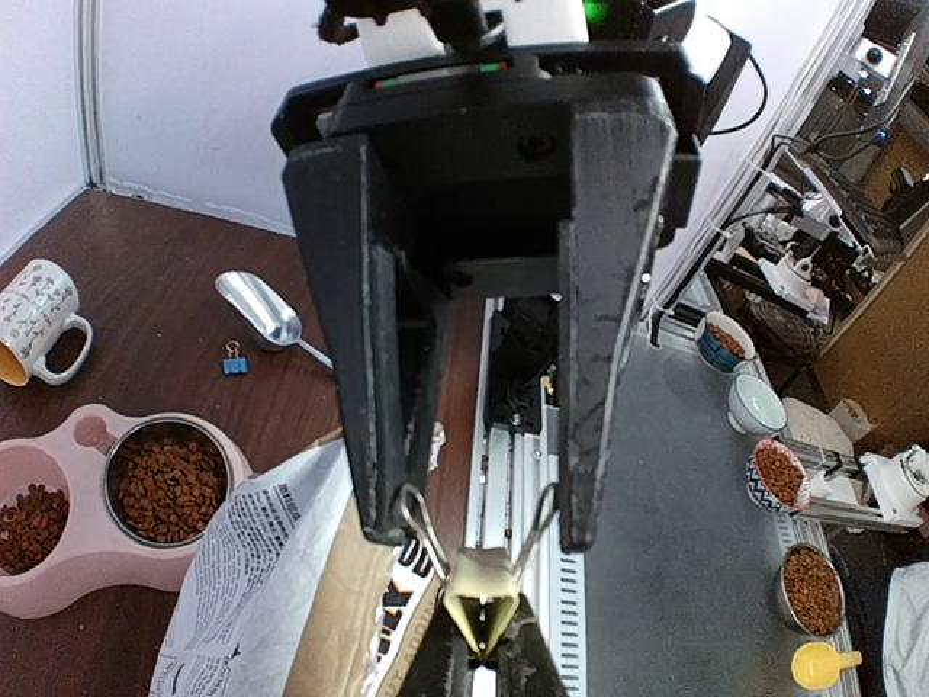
Where does the pink double bowl located at (97, 552) sit, left or right, with respect to the gripper?
(a) right
(b) left
b

Would moving the gripper 10 inches in its pointing direction leave it still before the pink double bowl located at (97, 552)?
(a) No
(b) Yes
a

